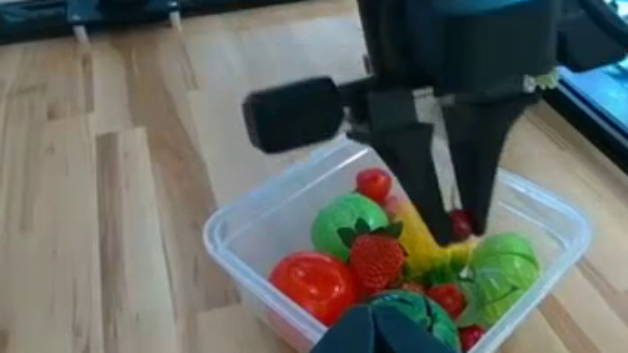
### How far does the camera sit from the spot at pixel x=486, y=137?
30.2 centimeters

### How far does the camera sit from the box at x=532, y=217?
38.2 centimeters

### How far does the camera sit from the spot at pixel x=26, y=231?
43.6 centimeters

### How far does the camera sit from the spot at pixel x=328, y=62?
63.1 centimeters

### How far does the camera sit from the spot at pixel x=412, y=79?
29.4 centimeters

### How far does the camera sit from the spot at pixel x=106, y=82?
60.9 centimeters

